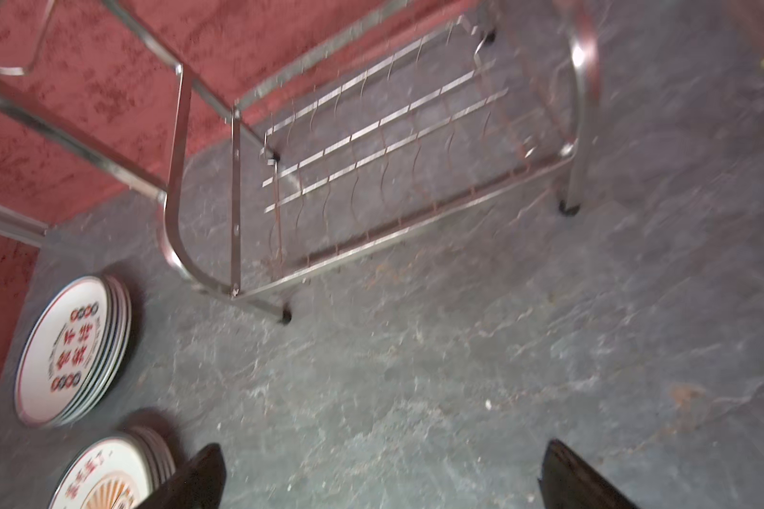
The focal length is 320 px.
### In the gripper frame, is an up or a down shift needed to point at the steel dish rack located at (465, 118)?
Go up.

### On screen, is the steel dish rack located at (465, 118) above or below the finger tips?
In the picture, the steel dish rack located at (465, 118) is above the finger tips.

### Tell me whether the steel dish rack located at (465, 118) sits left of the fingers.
No.

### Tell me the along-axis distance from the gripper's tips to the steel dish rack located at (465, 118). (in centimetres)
I'd say 34.1 centimetres.

